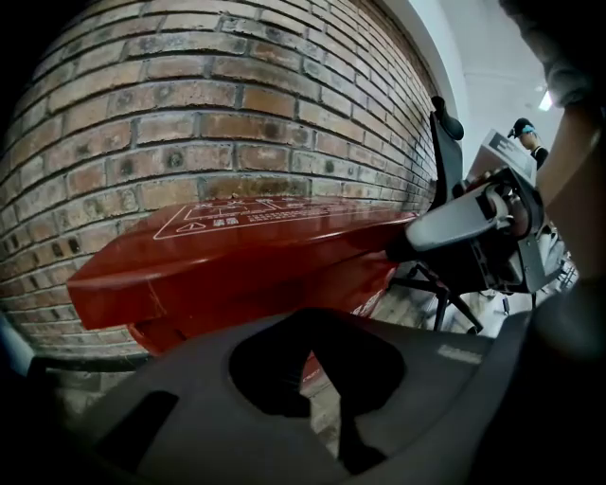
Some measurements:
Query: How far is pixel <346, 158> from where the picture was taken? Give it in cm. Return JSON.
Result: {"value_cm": 38.0}
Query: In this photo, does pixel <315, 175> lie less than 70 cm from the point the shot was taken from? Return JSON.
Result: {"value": true}
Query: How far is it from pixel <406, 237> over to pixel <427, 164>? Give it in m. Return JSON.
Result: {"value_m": 1.181}
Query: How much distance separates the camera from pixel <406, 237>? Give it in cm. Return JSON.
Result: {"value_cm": 10.1}
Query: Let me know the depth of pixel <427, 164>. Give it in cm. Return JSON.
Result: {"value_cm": 77.7}
